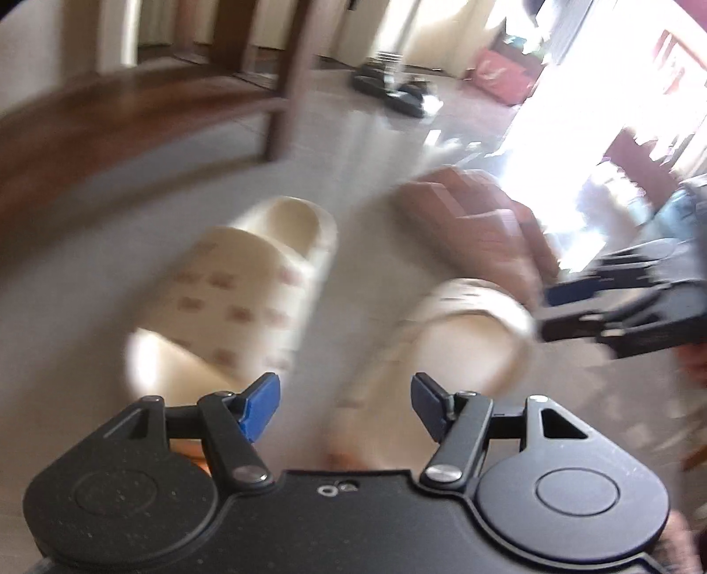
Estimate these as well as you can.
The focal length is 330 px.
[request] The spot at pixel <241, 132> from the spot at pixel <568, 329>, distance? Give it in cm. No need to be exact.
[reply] 49 centimetres
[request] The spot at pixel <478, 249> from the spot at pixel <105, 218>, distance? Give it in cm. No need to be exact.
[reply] 42 centimetres
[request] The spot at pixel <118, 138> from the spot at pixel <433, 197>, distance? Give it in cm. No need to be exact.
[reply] 35 centimetres
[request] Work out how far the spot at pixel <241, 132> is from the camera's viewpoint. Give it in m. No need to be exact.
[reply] 0.43 metres
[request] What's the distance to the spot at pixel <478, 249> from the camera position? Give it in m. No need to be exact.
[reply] 0.37 metres
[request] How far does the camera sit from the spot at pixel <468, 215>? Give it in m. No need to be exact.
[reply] 0.41 metres
